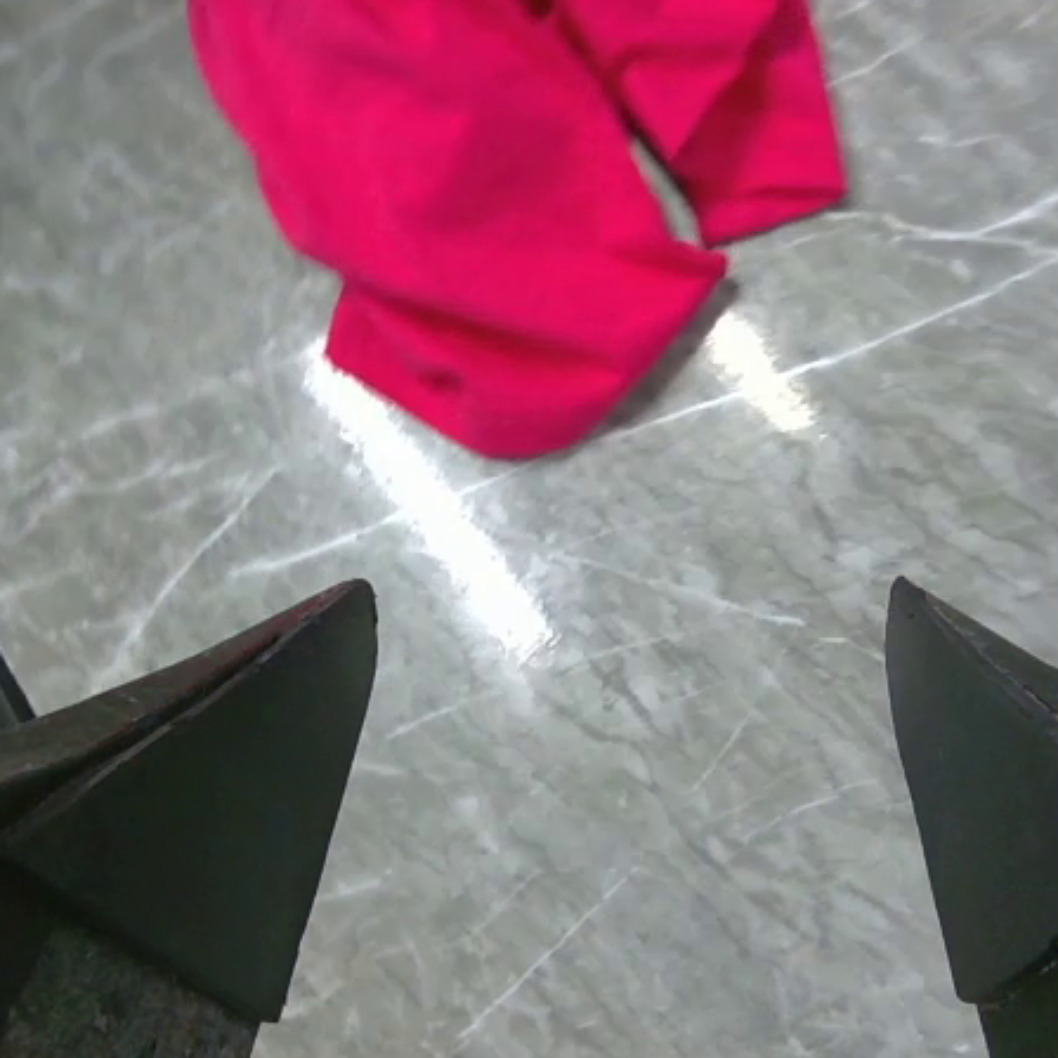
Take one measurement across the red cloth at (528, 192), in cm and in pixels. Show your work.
Physical size ≈ 21.6 cm
Endpoints: (265, 192), (841, 192)
Apparent size = 841 - 265 = 576 px
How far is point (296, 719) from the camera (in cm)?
11.6
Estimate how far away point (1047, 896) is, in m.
0.09
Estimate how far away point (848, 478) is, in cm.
32.0
